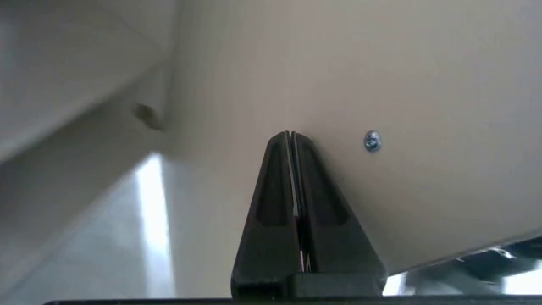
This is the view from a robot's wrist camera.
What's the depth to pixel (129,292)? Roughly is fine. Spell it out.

Sixty centimetres.

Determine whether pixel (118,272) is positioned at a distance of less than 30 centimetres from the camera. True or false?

False.

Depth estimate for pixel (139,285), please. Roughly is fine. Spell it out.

Sixty-two centimetres.

